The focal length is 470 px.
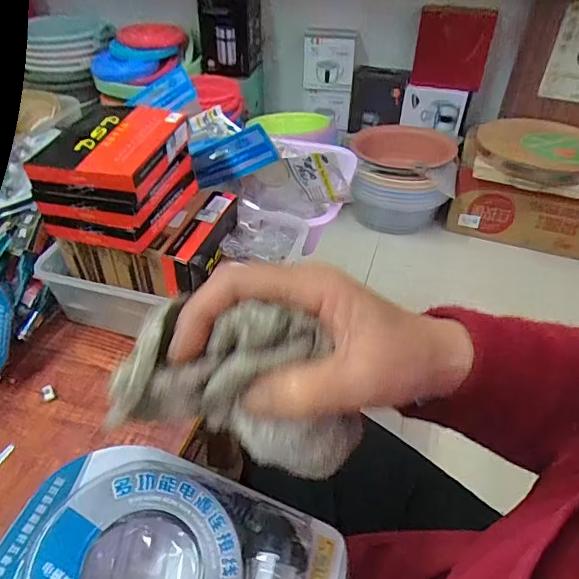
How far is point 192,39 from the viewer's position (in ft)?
5.082

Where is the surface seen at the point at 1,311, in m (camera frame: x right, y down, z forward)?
(-0.293, 0.023, 0.481)

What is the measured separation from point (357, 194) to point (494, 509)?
1.054m

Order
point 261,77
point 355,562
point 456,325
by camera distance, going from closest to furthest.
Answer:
point 456,325 → point 355,562 → point 261,77

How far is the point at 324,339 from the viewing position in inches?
7.91

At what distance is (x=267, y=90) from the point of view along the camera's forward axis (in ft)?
5.297

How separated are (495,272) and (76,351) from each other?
136.3cm

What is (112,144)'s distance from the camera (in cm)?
45.5

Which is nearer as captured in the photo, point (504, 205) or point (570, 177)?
point (570, 177)

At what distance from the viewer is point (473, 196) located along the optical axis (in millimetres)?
1427

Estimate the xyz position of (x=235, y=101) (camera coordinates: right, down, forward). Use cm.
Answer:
(-16.3, -57.2, 144.2)

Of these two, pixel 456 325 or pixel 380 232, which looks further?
pixel 380 232

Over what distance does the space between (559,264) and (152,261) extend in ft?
4.677

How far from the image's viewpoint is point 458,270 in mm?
1553

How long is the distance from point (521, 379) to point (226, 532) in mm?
179

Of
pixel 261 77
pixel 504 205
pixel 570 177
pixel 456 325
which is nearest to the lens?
pixel 456 325

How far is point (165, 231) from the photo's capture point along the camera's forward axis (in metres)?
0.512

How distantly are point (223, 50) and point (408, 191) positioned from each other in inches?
29.51

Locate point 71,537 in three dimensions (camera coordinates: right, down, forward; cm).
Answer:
(-9.8, 11.1, 21.2)

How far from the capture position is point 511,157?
1.290m

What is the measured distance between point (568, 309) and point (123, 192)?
1.574 meters

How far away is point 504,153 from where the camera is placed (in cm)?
132.6
